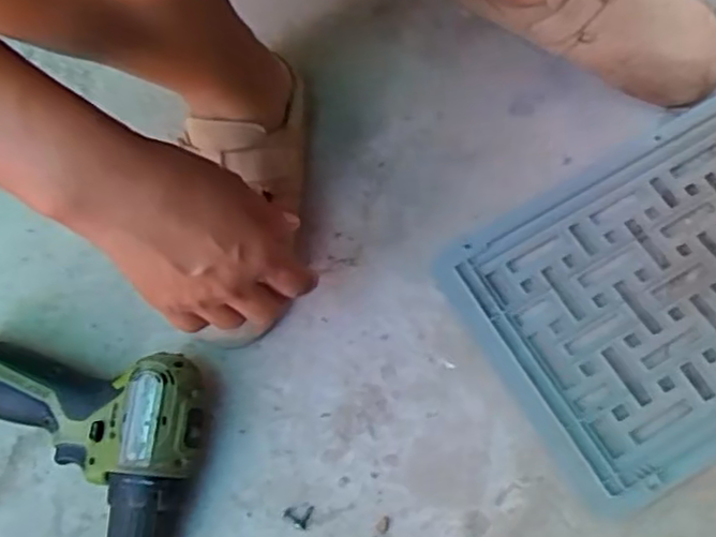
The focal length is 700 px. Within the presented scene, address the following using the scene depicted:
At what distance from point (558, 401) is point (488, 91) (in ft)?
0.893

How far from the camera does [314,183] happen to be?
0.580 metres

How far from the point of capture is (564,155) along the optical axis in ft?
1.850

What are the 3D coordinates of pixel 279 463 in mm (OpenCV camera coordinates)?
(-54, 137, 489)

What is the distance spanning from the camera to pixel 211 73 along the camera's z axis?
43.4 cm

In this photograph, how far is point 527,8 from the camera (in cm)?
56.8

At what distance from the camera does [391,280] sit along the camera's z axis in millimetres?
533

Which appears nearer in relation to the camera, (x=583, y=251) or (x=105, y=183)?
(x=105, y=183)

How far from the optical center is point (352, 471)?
475 mm

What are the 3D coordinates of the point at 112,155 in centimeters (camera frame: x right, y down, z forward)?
(-11.5, -5.2, 34.6)

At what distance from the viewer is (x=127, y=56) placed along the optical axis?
37.4cm

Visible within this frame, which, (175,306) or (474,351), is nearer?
(175,306)

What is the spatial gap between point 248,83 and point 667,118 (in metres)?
0.332

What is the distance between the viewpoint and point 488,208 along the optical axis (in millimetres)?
550

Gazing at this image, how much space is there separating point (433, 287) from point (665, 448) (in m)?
0.197

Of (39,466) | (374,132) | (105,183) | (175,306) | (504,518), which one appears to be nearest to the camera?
(105,183)

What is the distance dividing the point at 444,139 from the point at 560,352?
7.96 inches

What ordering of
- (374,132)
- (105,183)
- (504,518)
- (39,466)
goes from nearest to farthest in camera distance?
(105,183), (504,518), (39,466), (374,132)

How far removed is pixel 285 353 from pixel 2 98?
0.857 feet

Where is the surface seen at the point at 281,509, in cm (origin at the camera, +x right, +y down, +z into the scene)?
(-5.1, 16.3, 47.0)

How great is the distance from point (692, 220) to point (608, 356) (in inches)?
5.09

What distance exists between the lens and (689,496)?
0.440m
